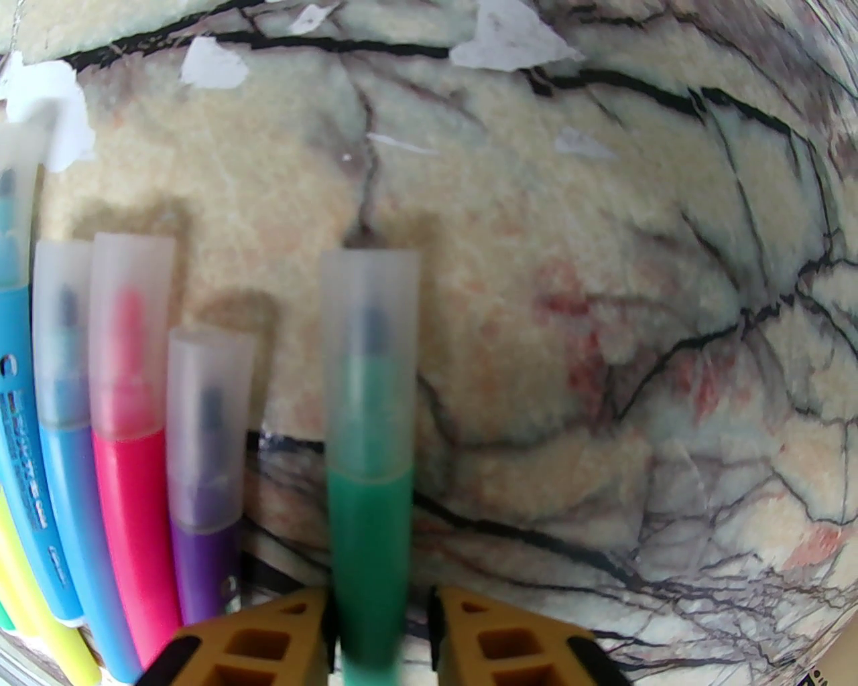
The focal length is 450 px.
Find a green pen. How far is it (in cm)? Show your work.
Pixel: (371, 536)
Edge pixels: (326, 466), (413, 467)
Size in the image = √((413 − 326)² + (467 − 466)²) = 87 px
True size ≈ 1.4 cm
Depth = focal length × true size / size in the image = 450 × 1.4 / 87 = 7.2 cm
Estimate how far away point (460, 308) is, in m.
0.08
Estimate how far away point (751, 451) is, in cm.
8.4
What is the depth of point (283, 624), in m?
0.07
